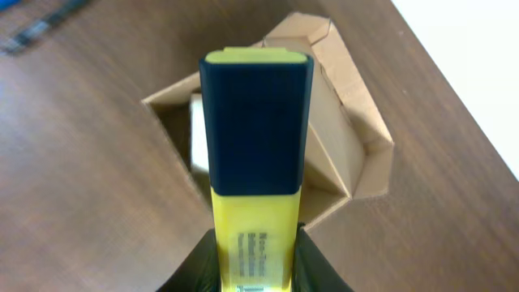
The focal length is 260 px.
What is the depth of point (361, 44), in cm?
40.1
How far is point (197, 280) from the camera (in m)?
0.062
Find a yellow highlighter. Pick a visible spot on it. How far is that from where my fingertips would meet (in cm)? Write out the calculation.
Where the fingertips would meet: pixel (256, 241), depth ≈ 9.5 cm
Yellow highlighter: pixel (256, 79), depth ≈ 5.8 cm
Forward = object depth - fingertip depth = 5.8 - 9.5 = -3.7 cm
Right of the fingertips ≈ 0.0 cm
Down from the fingertips ≈ -4.9 cm
Total distance = √(forward² + right² + down²) = √((-3.7)² + 0.0² + (-4.9)²) = 6.1 cm
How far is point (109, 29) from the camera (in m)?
0.326
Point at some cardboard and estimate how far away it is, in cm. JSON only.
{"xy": [349, 153], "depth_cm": 32.7}
